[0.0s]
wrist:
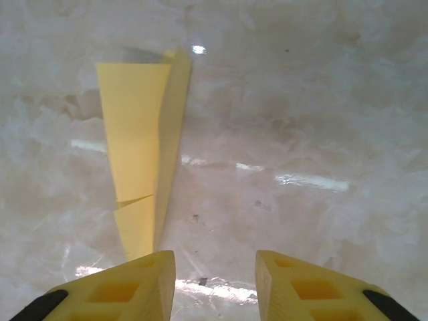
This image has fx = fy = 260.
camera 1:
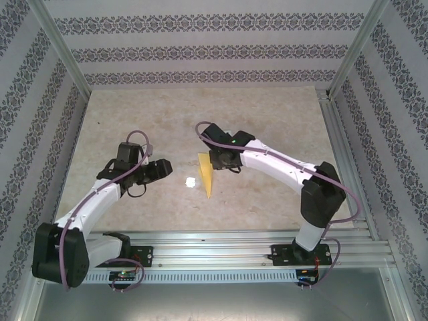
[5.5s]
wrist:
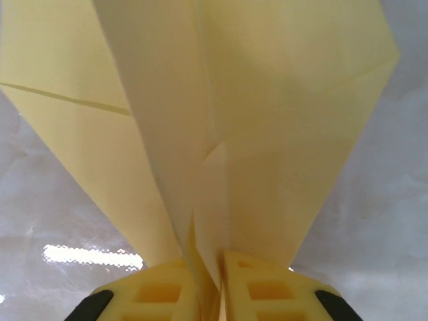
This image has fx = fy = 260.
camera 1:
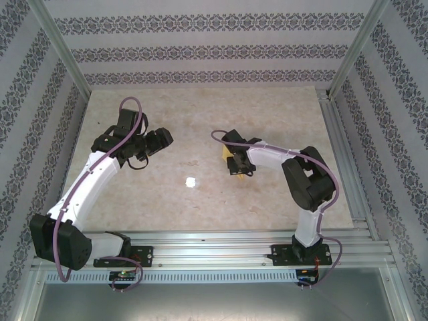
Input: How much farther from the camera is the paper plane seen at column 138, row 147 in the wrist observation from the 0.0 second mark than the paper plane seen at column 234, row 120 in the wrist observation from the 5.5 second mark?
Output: 13.1 centimeters.
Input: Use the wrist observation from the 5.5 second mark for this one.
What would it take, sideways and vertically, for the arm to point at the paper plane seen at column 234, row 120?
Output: Right by 0.6 centimeters and up by 4.9 centimeters.
